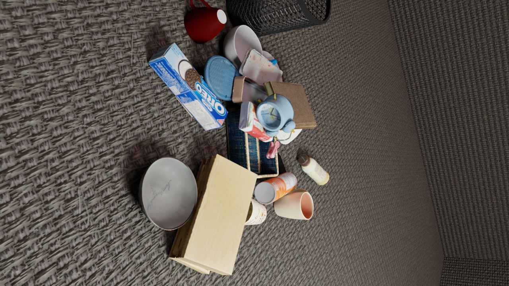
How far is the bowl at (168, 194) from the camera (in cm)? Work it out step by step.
Opposite edges: (168, 157), (168, 230)
Physical span across the view ~ 15.4 cm
Apparent span = 230 - 157 = 73 px
Focal length ~ 360 px
Depth = focal length * physical span / apparent span = 360 * 15.4 / 73 = 75.9 cm
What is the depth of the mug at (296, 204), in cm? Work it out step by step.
Opposite edges: (273, 204), (313, 204)
Physical span across the view ~ 12.5 cm
Apparent span = 313 - 273 = 40 px
Depth = focal length * physical span / apparent span = 360 * 12.5 / 40 = 112.5 cm
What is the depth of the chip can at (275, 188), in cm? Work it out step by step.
Opposite edges: (255, 198), (296, 177)
Physical span across the view ~ 13.4 cm
Apparent span = sqrt((296 - 255)**2 + (198 - 177)**2) = 46 px
Depth = focal length * physical span / apparent span = 360 * 13.4 / 46 = 104.9 cm
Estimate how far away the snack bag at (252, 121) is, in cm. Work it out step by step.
Opposite edges: (243, 102), (264, 142)
Physical span across the view ~ 12.0 cm
Apparent span = sqrt((264 - 243)**2 + (142 - 102)**2) = 45 px
Depth = focal length * physical span / apparent span = 360 * 12.0 / 45 = 96.0 cm
